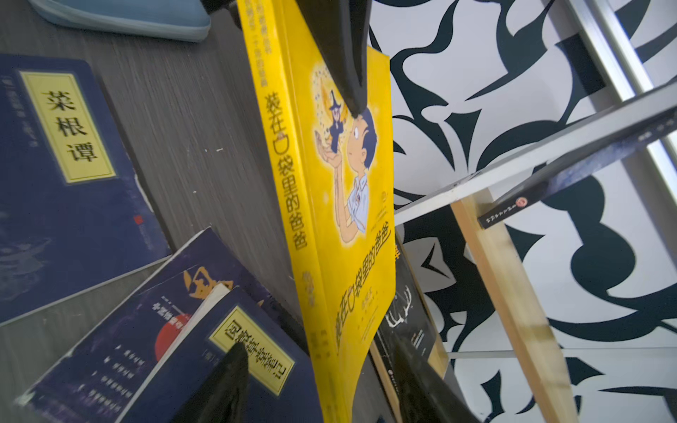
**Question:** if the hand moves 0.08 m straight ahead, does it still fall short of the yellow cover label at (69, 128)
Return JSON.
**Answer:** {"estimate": true}

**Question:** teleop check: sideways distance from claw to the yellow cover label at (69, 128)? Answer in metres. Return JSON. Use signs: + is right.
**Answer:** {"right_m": -0.208}

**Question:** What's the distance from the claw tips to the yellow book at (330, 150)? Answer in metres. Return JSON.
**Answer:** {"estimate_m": 0.086}

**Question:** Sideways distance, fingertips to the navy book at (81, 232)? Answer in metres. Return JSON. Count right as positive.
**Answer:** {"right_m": -0.185}

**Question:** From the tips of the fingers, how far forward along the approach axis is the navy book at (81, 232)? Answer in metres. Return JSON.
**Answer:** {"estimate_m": 0.098}

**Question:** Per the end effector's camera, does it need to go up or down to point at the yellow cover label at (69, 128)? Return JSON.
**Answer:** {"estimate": "up"}

